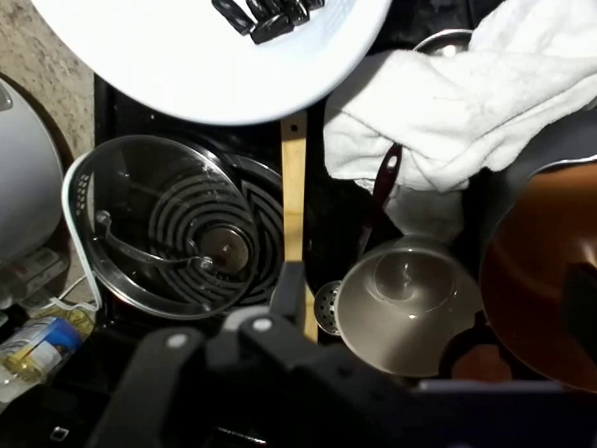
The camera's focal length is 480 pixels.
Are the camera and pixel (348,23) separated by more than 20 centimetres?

Yes.

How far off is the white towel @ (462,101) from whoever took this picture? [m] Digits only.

0.379

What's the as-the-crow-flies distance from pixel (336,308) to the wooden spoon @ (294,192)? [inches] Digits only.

5.2

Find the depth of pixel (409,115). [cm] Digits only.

39.5

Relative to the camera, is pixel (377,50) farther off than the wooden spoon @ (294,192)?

No.

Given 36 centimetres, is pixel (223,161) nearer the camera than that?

No.

